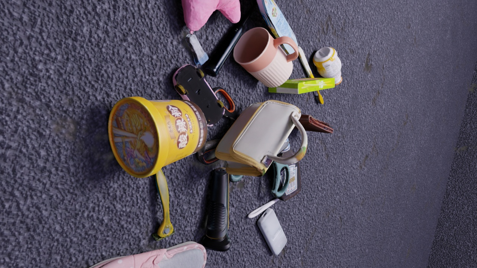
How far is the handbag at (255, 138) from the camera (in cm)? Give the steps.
Endpoints: (216, 146), (307, 146)
Actual span ≈ 16.9 cm
Apparent span = 307 - 216 = 91 px
Focal length ≈ 340 px
Distance = focal length × actual span / apparent span = 340 × 16.9 / 91 = 63.1 cm
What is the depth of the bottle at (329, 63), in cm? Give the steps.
Endpoints: (320, 48), (338, 84)
Actual span ≈ 10.7 cm
Apparent span = √((338 - 320)² + (84 - 48)²) = 40 px
Distance = focal length × actual span / apparent span = 340 × 10.7 / 40 = 90.9 cm
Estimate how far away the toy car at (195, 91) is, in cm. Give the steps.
Endpoints: (178, 68), (219, 120)
Actual span ≈ 12.0 cm
Apparent span = √((219 - 178)² + (120 - 68)²) = 66 px
Distance = focal length × actual span / apparent span = 340 × 12.0 / 66 = 61.8 cm
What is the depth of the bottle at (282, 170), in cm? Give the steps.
Endpoints: (287, 139), (292, 197)
Actual span ≈ 14.1 cm
Apparent span = √((292 - 287)² + (197 - 139)²) = 58 px
Distance = focal length × actual span / apparent span = 340 × 14.1 / 58 = 82.7 cm
